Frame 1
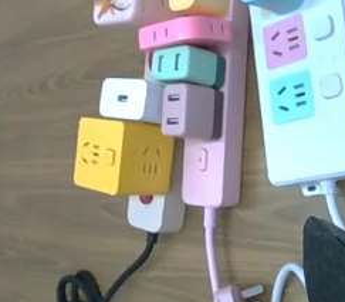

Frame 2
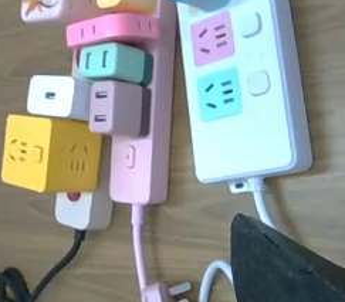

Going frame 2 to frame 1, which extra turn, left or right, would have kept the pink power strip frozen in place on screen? right
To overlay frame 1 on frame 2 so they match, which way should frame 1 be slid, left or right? left
